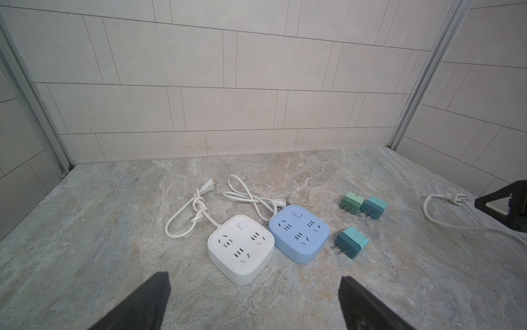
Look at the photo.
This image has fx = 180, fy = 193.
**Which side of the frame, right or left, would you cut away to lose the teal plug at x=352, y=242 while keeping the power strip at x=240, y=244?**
right

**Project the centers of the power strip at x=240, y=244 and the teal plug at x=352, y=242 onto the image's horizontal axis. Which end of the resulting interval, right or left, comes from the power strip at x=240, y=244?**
left

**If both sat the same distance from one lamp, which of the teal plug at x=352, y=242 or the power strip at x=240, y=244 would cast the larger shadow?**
the power strip

